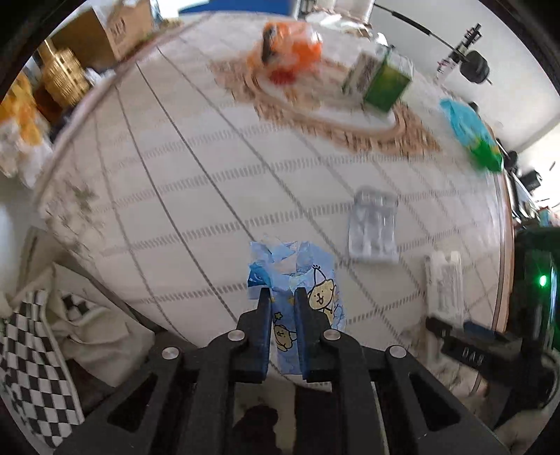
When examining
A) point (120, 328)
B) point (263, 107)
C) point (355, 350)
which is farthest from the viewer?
point (263, 107)

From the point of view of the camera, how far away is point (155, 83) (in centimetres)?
24.1

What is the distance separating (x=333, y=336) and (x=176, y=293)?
0.17 meters

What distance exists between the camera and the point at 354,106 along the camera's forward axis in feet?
0.82

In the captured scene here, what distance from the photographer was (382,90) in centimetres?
23.2

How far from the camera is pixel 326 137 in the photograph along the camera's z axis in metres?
0.23

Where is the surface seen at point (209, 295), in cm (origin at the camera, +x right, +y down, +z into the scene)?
(-6.8, 5.7, 18.7)

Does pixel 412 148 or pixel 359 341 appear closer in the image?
pixel 359 341

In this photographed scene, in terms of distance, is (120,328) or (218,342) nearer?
(218,342)

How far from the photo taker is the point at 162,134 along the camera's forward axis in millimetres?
220

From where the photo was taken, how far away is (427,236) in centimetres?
21.8

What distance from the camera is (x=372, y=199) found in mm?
221

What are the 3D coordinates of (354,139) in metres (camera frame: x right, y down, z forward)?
(0.090, -0.119, 0.237)

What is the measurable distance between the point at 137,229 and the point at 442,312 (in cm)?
34.8

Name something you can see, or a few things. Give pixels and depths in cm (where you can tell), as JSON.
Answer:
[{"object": "blue-green packet", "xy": [473, 133]}, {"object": "blue cartoon wrapper", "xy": [294, 280], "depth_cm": 11.8}, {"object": "round table", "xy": [501, 245]}, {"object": "woven mat", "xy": [413, 130], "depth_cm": 25.5}, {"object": "green carton", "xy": [385, 84], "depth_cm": 22.0}, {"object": "orange bag", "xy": [291, 53]}]

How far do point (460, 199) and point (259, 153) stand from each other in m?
0.30

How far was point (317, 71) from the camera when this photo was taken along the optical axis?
264 millimetres

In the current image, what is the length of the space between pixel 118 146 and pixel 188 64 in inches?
7.41
